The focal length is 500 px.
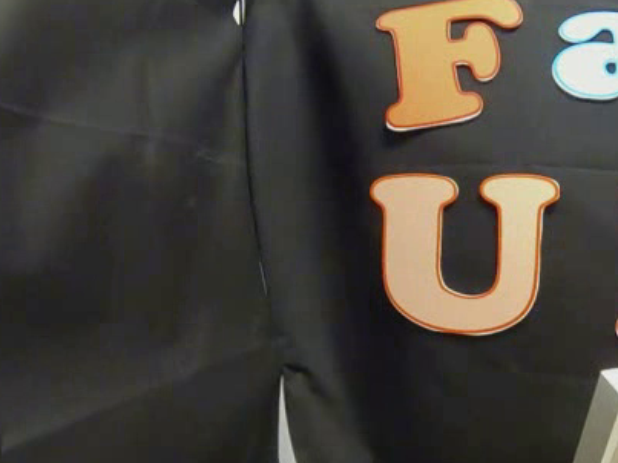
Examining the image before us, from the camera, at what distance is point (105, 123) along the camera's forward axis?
61.0cm

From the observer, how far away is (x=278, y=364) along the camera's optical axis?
35.83 inches

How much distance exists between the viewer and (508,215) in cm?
73.5

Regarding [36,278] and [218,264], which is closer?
[36,278]

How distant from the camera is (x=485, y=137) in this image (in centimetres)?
76.5

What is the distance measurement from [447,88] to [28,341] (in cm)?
74.8

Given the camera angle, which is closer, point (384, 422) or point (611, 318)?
point (611, 318)

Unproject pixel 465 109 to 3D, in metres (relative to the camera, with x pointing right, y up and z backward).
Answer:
(0.252, 0.243, -0.780)

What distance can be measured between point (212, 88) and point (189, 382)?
0.57 meters

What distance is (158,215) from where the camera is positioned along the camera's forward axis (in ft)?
2.26

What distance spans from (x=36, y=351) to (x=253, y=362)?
1.464ft

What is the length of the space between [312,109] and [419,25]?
27.2 centimetres

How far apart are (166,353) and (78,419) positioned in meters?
0.19

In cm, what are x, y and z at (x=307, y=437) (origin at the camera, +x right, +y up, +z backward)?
(-1.8, -47.2, -91.9)

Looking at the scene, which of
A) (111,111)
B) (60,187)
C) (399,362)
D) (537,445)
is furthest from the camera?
(399,362)

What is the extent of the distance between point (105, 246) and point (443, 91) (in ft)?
1.97

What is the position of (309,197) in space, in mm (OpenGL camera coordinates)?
(-2, 74, -918)

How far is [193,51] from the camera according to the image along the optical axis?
2.691 feet

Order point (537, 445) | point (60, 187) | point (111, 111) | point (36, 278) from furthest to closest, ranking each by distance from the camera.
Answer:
1. point (537, 445)
2. point (111, 111)
3. point (60, 187)
4. point (36, 278)

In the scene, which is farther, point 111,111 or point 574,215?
point 574,215

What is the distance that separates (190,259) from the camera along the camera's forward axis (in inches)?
29.25

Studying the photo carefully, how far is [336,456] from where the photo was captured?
0.91 m

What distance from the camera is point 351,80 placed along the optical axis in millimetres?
877
